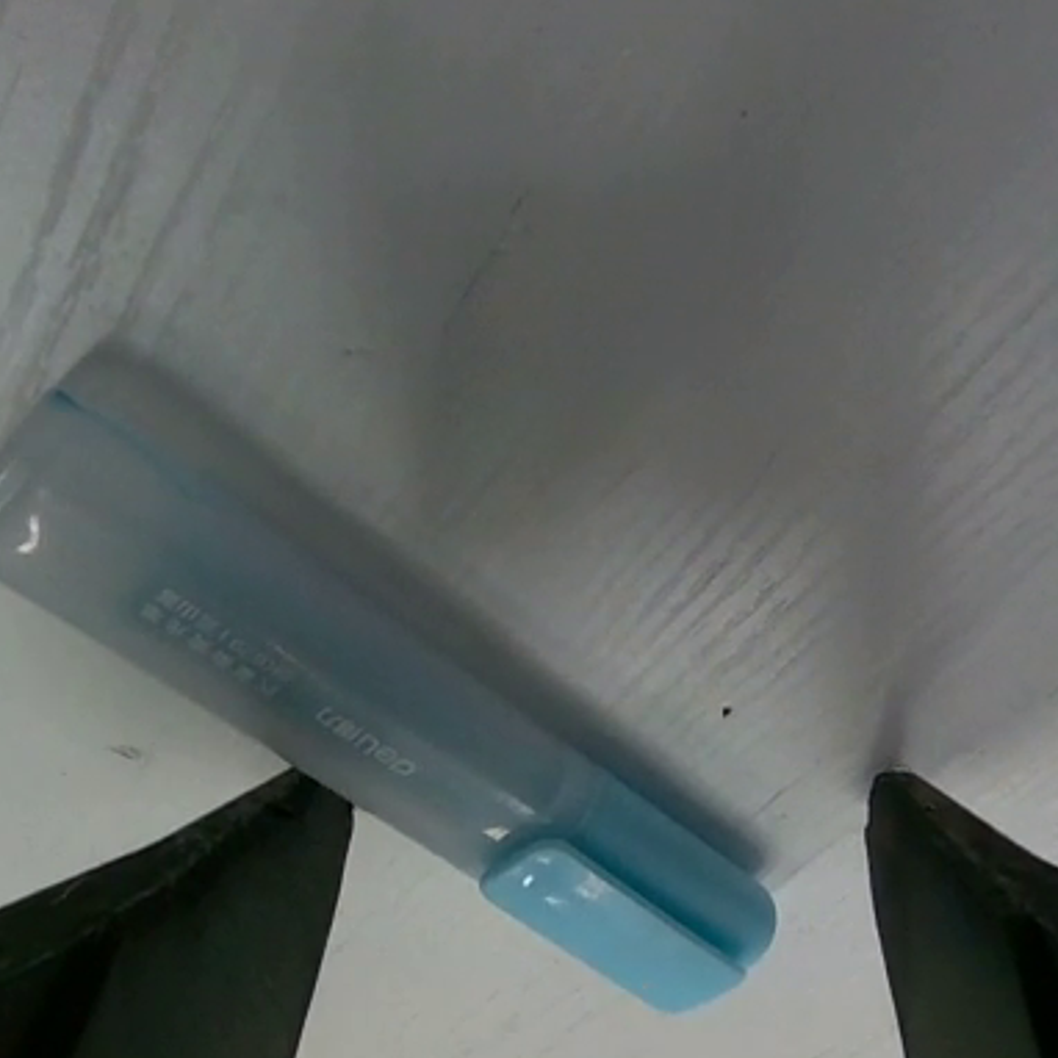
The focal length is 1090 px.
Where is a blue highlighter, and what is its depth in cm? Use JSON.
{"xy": [128, 513], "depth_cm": 11.5}
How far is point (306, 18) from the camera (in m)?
0.092
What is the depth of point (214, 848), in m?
0.108
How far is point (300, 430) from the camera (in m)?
0.120
